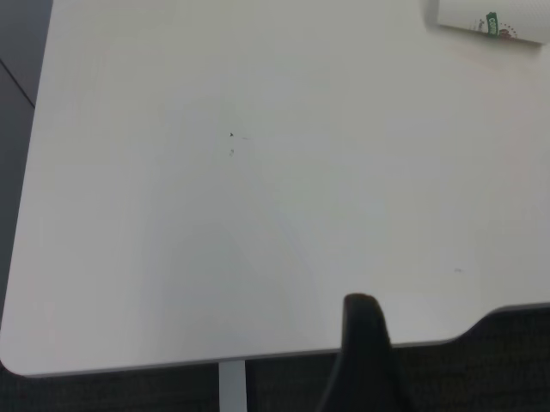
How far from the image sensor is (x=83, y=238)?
23.91 inches

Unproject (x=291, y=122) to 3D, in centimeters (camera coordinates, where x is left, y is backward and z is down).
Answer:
(-1.3, -64.4, -11.0)

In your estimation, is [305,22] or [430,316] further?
[305,22]

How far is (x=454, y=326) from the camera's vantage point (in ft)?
1.726

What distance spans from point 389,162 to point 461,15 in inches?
8.48

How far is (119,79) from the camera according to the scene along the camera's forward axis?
2.295ft

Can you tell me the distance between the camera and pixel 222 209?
23.82 inches

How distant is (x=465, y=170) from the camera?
595mm

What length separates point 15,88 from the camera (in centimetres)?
141.0

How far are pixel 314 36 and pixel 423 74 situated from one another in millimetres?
151

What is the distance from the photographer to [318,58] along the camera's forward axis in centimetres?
68.0

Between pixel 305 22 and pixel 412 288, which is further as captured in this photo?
pixel 305 22

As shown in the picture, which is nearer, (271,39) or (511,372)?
(271,39)

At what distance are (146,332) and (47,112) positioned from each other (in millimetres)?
332

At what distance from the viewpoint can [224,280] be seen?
1.870 ft

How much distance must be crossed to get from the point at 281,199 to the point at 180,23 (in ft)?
1.013

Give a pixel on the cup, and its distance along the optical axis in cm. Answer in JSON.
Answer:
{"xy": [494, 21], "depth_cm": 63.4}

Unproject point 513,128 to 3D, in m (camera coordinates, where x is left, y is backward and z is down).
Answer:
(-0.266, -0.610, -0.096)
